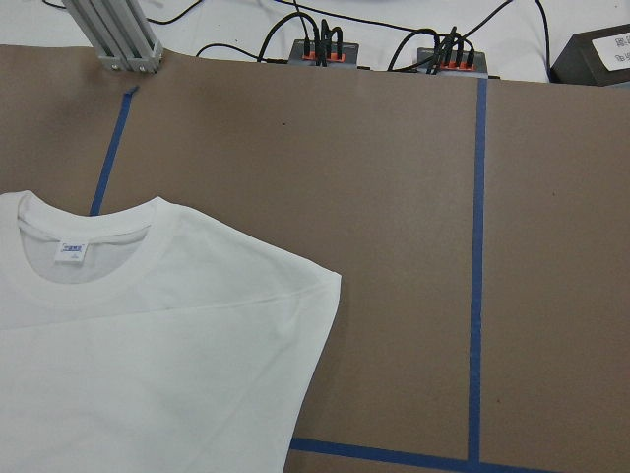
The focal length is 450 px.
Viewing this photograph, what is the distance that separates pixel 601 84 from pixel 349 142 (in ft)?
1.056

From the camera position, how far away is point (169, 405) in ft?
1.359

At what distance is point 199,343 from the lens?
0.432 m

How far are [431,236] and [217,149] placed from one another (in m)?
0.249

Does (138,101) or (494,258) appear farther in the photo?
(138,101)

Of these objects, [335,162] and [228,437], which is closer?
[228,437]

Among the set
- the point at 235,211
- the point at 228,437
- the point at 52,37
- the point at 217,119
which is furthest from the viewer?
the point at 52,37

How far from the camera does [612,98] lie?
0.500 m

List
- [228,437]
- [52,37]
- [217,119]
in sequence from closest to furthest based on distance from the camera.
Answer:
1. [228,437]
2. [217,119]
3. [52,37]

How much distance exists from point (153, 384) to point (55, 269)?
16.0 centimetres

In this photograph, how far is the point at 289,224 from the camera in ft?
1.542

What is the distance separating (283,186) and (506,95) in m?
0.270

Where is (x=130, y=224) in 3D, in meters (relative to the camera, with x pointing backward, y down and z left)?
(-0.475, -0.011, 0.194)

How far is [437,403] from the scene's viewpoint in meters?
0.407

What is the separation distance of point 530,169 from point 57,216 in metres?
0.501

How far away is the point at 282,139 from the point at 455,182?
19.2cm

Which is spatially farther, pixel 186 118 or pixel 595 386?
pixel 186 118

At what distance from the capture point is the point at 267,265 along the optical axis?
45.5cm

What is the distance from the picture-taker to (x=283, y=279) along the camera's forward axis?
17.68 inches

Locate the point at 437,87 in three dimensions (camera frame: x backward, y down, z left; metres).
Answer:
(-0.515, -0.167, -0.137)

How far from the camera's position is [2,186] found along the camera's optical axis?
498 millimetres

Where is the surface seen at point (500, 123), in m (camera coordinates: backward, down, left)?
(-0.497, -0.121, -0.201)

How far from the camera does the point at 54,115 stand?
1.722 ft
